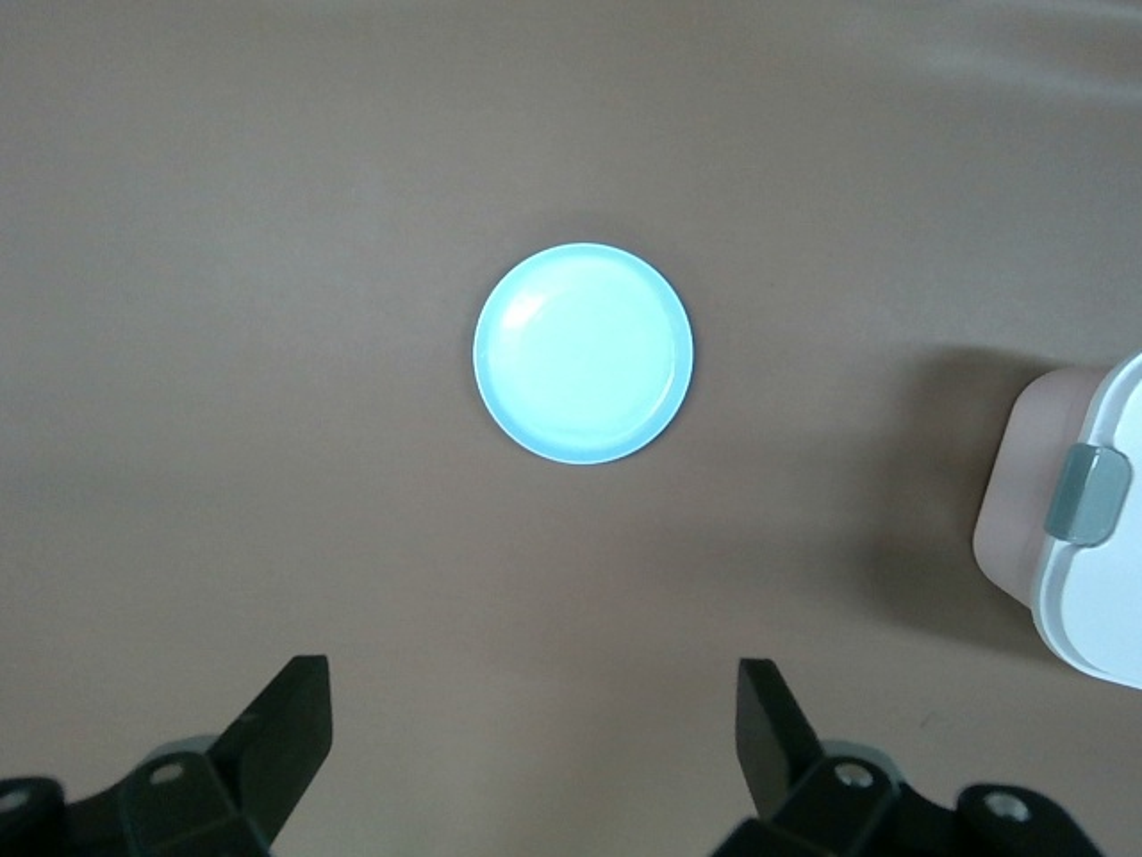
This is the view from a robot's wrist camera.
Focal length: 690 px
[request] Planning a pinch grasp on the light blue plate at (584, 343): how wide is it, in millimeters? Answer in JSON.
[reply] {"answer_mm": 185}
